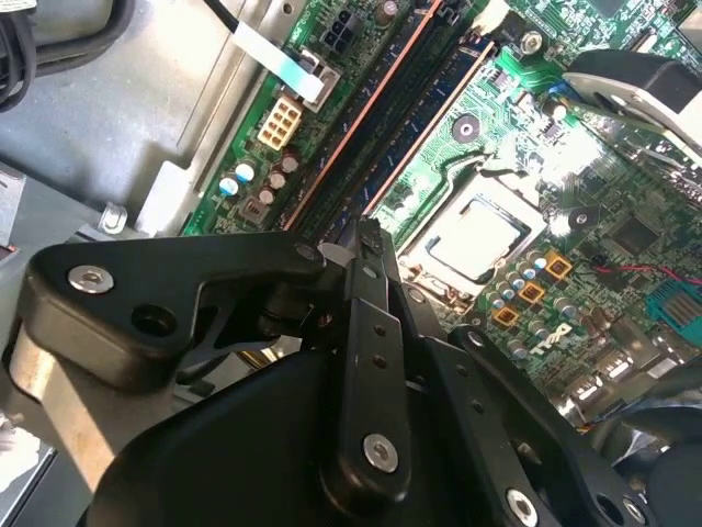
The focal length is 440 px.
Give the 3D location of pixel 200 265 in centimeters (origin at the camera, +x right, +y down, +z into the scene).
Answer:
(-3.0, 0.0, 8.7)

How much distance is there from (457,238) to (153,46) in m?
0.158

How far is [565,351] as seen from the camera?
0.253 m

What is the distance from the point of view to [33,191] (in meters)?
0.192

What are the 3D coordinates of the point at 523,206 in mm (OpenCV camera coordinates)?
(80, -26, 199)

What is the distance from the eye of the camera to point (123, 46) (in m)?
0.180

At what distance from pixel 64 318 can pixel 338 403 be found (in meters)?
0.043

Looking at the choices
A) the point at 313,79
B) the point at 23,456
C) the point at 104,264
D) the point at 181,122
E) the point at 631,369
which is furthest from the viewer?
the point at 631,369

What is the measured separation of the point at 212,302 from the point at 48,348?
30 millimetres

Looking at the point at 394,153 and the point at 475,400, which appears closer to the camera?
the point at 475,400

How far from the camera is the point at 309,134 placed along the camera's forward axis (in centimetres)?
17.8

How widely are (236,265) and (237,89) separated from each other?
12.2 centimetres

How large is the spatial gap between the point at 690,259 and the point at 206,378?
0.279 m

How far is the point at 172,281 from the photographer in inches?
3.09

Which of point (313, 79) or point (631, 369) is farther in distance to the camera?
point (631, 369)

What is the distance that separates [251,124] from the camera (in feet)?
0.596

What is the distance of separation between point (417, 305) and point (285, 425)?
0.060m

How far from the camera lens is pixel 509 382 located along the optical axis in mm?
103

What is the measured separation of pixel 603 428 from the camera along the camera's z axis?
0.209 m

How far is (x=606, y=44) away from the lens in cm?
16.9

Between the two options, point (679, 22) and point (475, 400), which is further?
point (679, 22)

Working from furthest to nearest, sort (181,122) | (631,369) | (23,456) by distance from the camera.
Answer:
(631,369)
(181,122)
(23,456)

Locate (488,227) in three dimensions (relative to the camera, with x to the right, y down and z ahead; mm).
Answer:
(65, -16, 204)
